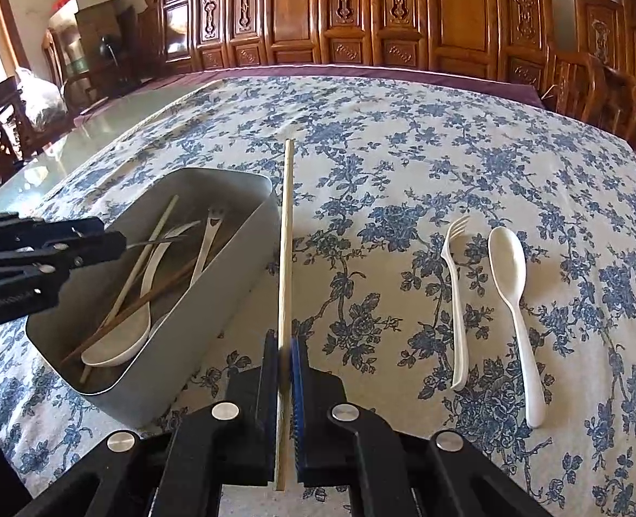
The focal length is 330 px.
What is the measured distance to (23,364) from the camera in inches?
7.96

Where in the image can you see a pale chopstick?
(286, 246)

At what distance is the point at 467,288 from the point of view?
23.4 cm

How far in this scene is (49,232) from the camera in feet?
0.53

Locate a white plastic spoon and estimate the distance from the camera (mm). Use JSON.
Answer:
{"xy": [514, 311], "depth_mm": 208}

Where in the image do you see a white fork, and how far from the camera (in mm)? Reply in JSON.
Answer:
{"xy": [457, 300], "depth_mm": 218}

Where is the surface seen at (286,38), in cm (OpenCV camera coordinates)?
(-11.1, -96.2, 122.5)

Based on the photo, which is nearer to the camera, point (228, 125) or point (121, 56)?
point (228, 125)

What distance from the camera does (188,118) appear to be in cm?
55.9

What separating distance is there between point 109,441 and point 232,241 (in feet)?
0.53

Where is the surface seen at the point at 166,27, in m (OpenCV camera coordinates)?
(-0.816, -1.321, 1.407)

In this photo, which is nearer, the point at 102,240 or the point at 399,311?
the point at 102,240

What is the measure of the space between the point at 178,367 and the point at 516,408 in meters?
0.21

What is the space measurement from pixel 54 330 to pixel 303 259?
212mm

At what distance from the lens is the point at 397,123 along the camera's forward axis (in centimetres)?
44.5

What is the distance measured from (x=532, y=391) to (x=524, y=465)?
0.151 ft

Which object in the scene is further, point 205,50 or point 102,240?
point 205,50

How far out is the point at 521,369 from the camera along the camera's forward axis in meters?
0.18

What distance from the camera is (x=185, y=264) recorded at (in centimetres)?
26.1

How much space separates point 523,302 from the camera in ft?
0.71
